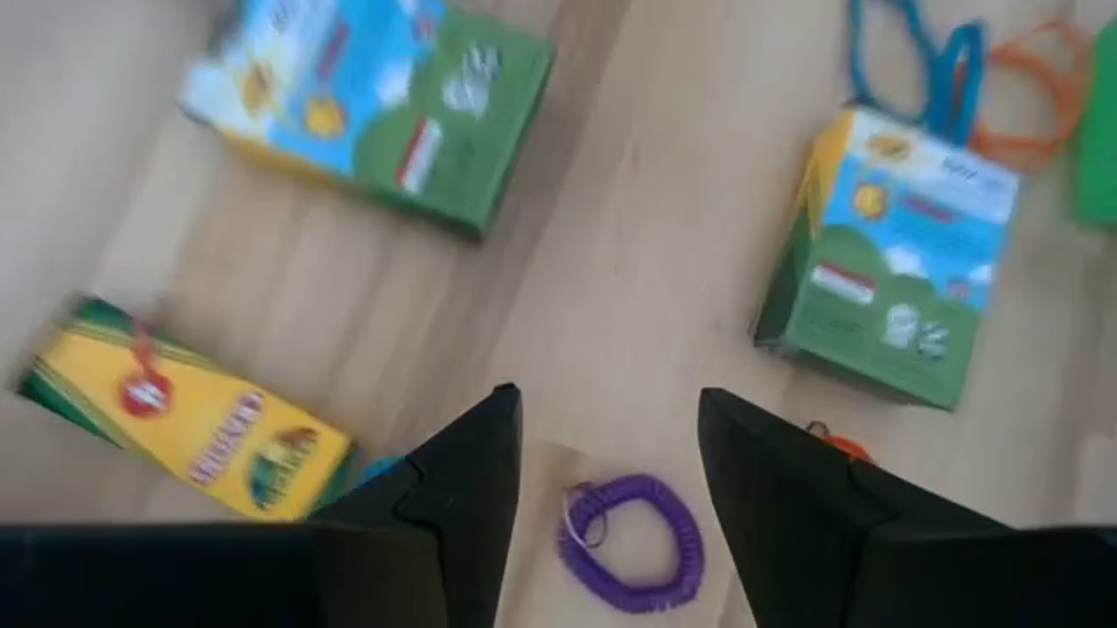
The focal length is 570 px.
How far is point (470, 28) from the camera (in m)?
0.196
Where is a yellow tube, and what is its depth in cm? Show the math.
Position in the image: (175, 410)
Opposite edges: (167, 469), (221, 370)
Size in pixels = sqrt((221 - 167)**2 + (469 - 370)**2) = 113 px
Real size ~ 3.4 cm
Distance = focal length * real size / size in pixels = 570 * 3.4 / 113 = 17.2 cm
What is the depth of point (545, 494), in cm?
20.6
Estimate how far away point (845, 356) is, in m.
0.201
